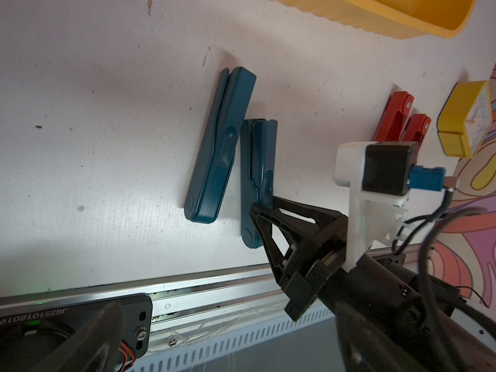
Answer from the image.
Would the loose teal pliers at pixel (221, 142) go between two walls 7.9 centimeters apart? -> Yes
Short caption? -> Robot gripper reaching among teal and red tools
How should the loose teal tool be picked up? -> Grip it across its narrow width near the middle, without bumping the one beside it.
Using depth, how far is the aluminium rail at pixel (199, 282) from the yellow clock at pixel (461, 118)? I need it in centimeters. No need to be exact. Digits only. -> 56
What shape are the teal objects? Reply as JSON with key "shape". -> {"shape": "long and narrow"}
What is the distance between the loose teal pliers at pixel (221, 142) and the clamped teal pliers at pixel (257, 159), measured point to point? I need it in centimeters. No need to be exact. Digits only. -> 5
